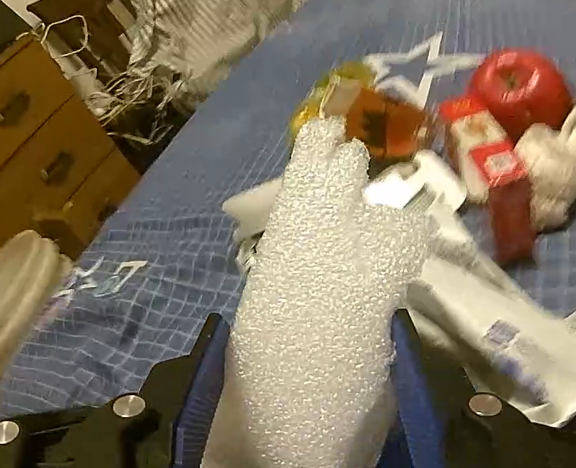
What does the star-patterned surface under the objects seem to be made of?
It seems to be made of woven fabric.
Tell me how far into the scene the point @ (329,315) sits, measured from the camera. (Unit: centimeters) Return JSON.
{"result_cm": 12.0}
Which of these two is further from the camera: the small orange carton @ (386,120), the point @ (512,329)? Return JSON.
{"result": "small orange carton"}
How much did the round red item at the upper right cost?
The photo doesn't show its price, so I can't tell.
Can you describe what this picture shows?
A gripper's dark fingers are around a pale, fuzzy-textured object, with a round red item and assorted other things behind it on a blue cloth with white star shapes.
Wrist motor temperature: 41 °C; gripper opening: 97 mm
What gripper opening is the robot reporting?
The reported gripper opening is 97 mm.
